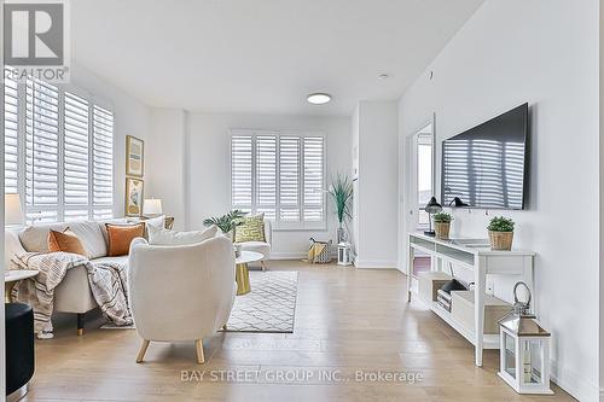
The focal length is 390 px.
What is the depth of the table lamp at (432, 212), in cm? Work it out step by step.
Edges: (436, 198), (425, 234)
Real size ≈ 35.9 cm
Size in pixels = √((436 - 425)² + (234 - 198)²) = 38 px
Depth = focal length × real size / size in pixels = 390 × 35.9 / 38 = 368.4 cm
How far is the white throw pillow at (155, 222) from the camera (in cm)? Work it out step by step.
Edges: (145, 222), (165, 222)
Real size ≈ 25.4 cm
Size in pixels = 165 - 145 = 20 px
Depth = focal length × real size / size in pixels = 390 × 25.4 / 20 = 495.3 cm
